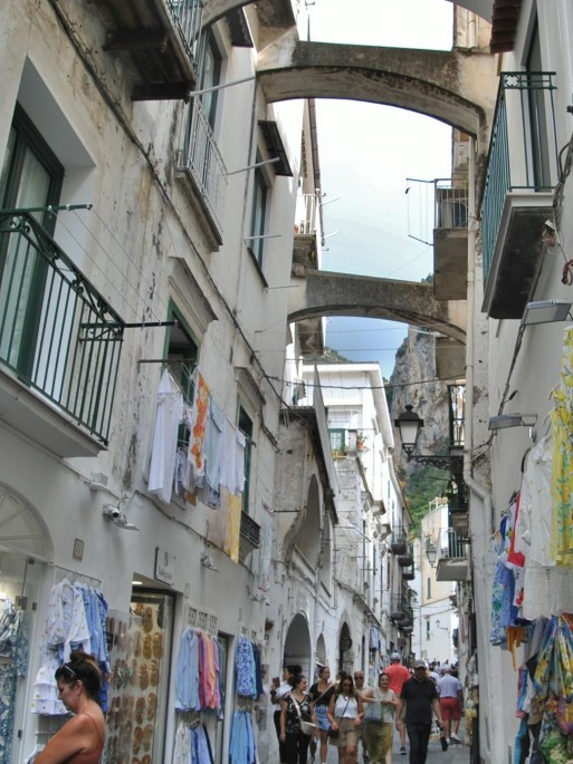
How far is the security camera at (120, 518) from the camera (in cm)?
784.4
